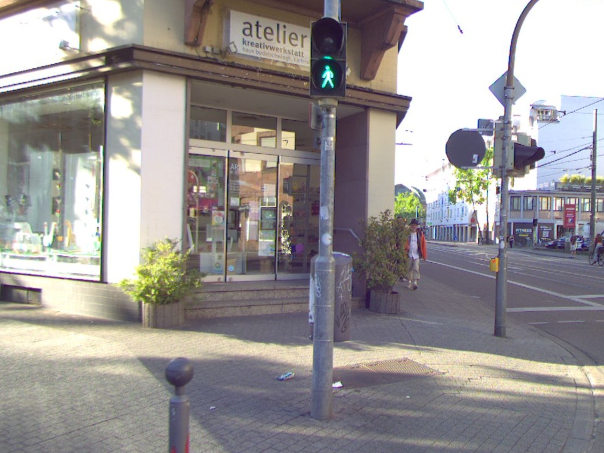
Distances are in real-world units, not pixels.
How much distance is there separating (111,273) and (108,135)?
1798 millimetres

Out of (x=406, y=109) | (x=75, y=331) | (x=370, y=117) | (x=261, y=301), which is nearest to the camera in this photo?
(x=75, y=331)

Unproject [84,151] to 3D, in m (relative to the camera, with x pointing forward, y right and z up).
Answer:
(9.93, -3.54, 1.19)

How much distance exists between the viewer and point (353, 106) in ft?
30.4

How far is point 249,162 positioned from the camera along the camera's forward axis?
9821 millimetres

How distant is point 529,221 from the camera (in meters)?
64.0

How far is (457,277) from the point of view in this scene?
62.2 feet

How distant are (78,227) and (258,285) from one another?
2.74 meters

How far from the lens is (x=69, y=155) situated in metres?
10.2

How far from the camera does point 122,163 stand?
7.91m

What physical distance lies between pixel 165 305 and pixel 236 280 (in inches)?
87.6

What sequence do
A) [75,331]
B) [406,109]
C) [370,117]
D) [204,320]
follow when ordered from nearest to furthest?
[75,331]
[204,320]
[370,117]
[406,109]

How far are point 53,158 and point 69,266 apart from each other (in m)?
2.56

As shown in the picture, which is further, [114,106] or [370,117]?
[370,117]

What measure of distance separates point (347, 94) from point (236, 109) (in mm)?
5784

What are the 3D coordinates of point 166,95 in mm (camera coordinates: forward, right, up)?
(7860, -1773, 1678)

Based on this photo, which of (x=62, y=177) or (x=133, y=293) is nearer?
(x=133, y=293)

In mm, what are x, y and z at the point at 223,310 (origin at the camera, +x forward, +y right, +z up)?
(8106, -1071, -1133)

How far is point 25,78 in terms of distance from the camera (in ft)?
29.3

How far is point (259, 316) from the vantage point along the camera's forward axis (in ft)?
26.6

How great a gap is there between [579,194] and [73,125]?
6360 centimetres

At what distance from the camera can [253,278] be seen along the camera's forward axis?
973 cm

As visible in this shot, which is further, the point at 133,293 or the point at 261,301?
the point at 261,301
